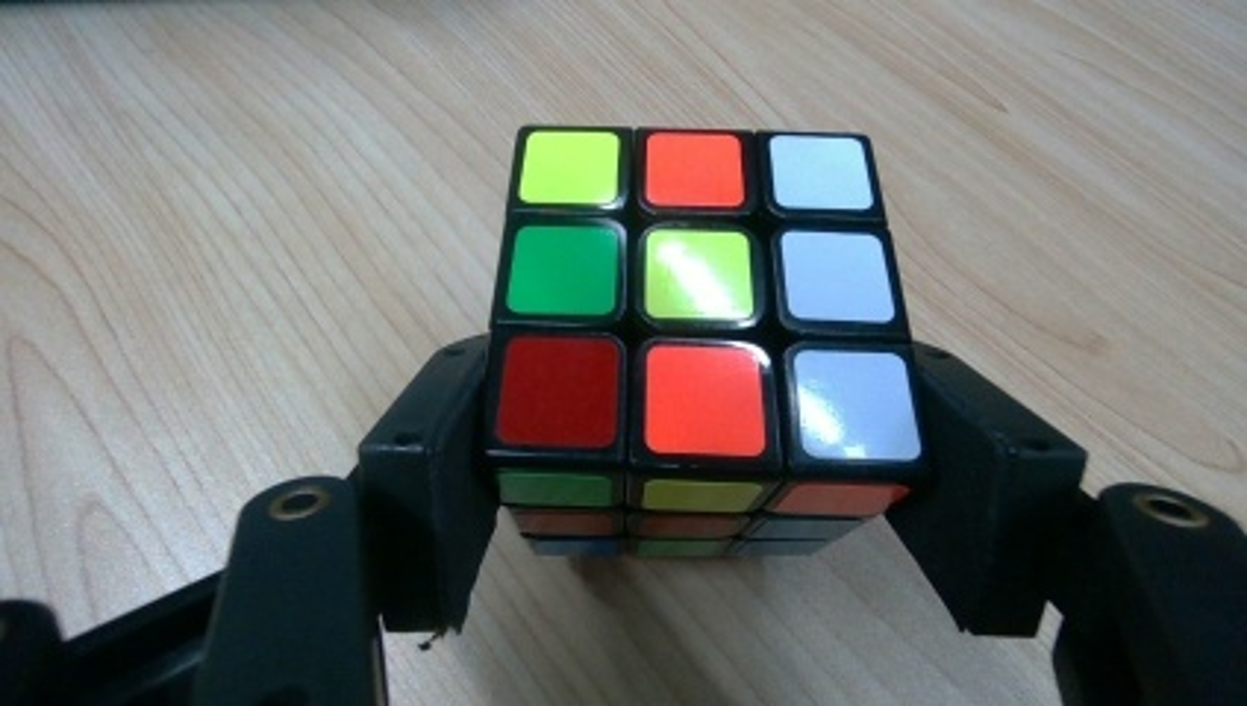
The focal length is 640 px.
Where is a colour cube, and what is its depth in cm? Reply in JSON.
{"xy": [704, 430], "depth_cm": 6.8}
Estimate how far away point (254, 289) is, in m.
0.162
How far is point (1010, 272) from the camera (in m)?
0.186
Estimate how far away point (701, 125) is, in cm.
20.4
